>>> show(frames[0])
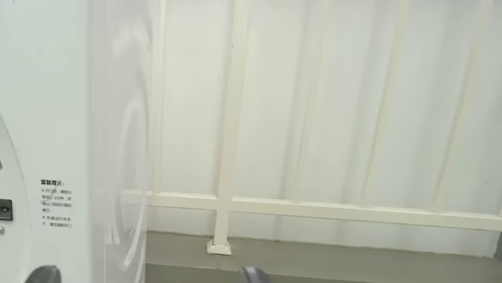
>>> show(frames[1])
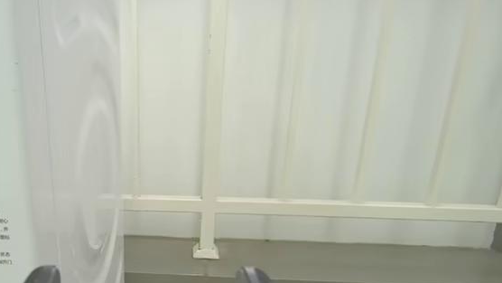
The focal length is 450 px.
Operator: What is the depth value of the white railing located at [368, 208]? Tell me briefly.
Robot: Close to 4.1 feet.
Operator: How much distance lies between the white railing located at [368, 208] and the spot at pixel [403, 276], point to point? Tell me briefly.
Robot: Somewhere around 0.7 feet.
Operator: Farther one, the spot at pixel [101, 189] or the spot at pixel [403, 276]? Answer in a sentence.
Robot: That's the spot at pixel [403, 276].
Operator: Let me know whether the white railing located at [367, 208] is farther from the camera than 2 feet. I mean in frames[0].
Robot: Yes
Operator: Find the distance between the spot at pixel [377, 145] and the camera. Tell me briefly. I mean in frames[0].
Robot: Roughly 4.3 feet.
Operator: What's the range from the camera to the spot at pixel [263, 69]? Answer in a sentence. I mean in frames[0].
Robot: The camera is 4.2 feet from the spot at pixel [263, 69].
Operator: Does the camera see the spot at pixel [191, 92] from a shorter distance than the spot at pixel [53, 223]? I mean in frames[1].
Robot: No
